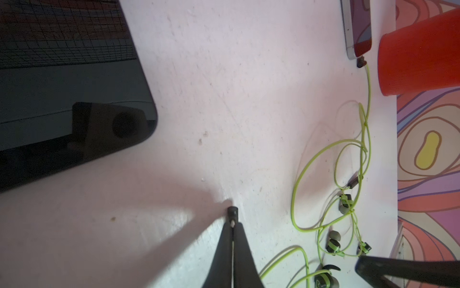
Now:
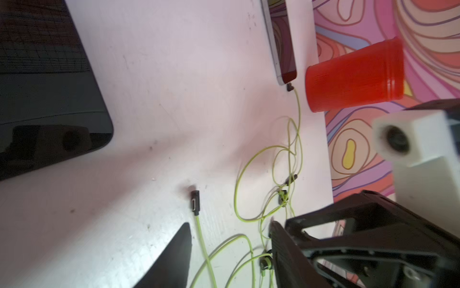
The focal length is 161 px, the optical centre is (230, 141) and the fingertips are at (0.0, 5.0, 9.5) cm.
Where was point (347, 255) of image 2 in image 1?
out of view
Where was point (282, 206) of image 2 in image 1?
[345, 214]
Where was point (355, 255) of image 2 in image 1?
out of view
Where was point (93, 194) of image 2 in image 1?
[136, 198]
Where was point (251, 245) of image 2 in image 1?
[307, 258]
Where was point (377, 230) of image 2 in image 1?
out of view
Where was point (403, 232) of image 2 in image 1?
out of view
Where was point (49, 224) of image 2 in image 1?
[87, 234]
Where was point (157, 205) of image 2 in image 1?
[206, 211]
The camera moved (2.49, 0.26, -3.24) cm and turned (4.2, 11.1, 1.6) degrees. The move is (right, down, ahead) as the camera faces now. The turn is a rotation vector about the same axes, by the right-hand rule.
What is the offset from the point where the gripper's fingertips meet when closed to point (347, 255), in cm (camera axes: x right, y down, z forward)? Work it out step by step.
In image 1: out of view, so can't triangulate
Estimated depth ≈ 11.3 cm
Right of the camera ≈ 8.2 cm
Down from the camera ≈ 7.5 cm
From the fingertips = (right, down, depth) − fingertips = (8.2, 7.5, 11.3) − (0.0, 5.0, 9.5) = (8.2, 2.5, 1.8) cm
Between the fingers? no
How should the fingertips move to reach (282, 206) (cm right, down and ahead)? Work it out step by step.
In image 1: (345, 214)
Lens distortion: small
Without the rotation = (345, 214) rotated by (-4.2, -11.1, -1.6) degrees = (308, 217)
Disparity in x = 308 − 282 = 26 px
Pixels from centre = 308 − 230 = 78 px
Depth = (focal length × move right − pixels from centre × move ahead) ÷ disparity = (161 × 2.49 − 78 × (-3.24)) ÷ 26 = (400.89 − (-252.72)) ÷ 26 = 653.61 ÷ 26 = 25.1 cm
Right of the camera ≈ 8.1 cm
Down from the camera ≈ 9.4 cm
From the fingertips = (right, down, depth) − fingertips = (8.1, 9.4, 25.1) − (0.0, 5.0, 9.5) = (8.1, 4.4, 15.6) cm
Between the fingers? no
